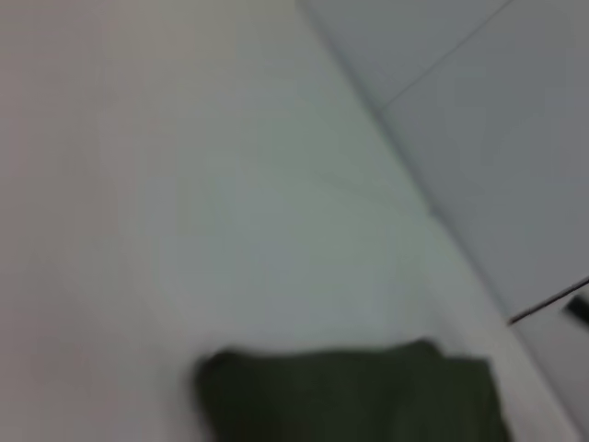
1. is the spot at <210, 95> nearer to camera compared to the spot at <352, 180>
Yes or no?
Yes.
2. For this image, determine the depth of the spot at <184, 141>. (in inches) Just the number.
15.6
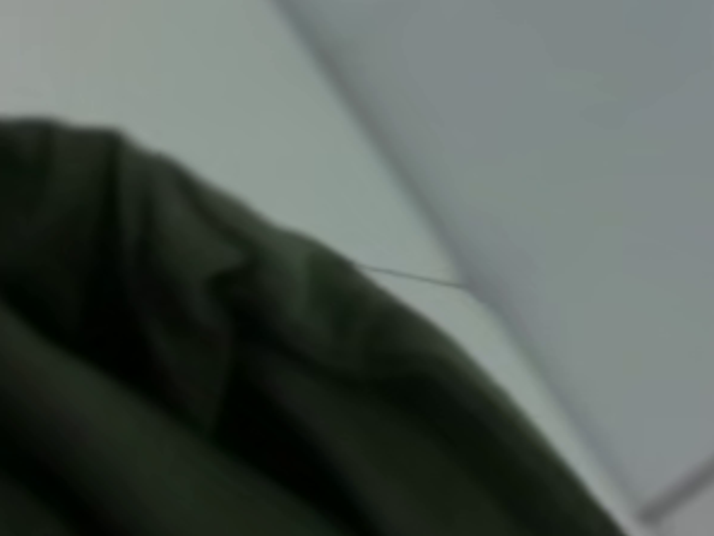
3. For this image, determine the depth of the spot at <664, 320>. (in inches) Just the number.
35.0
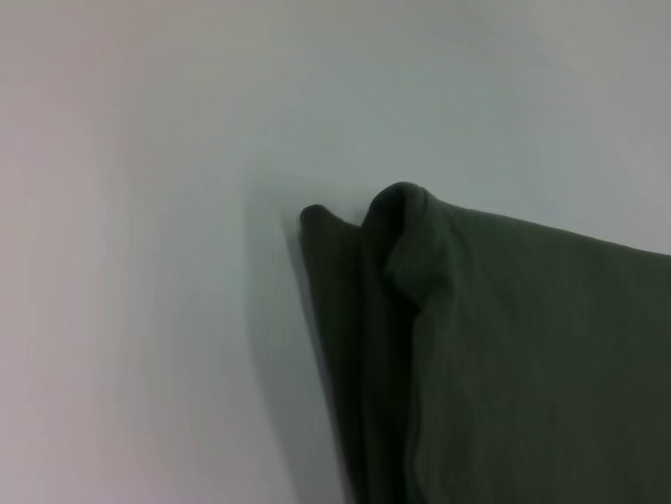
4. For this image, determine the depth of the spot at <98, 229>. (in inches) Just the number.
7.7
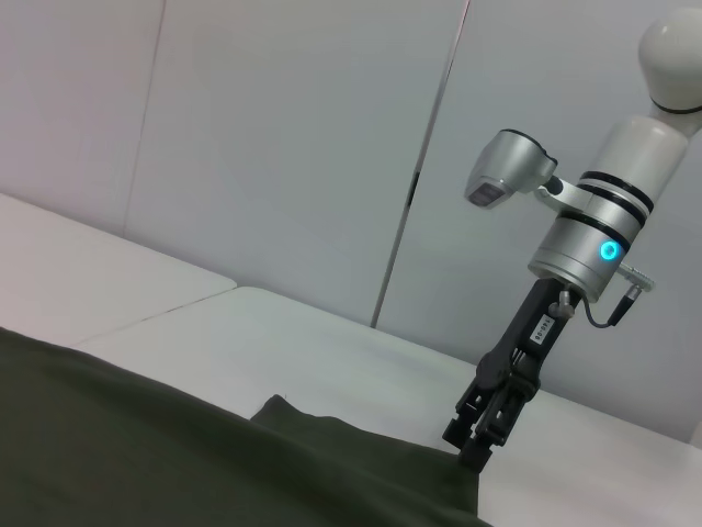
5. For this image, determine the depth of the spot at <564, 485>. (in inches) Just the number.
21.9
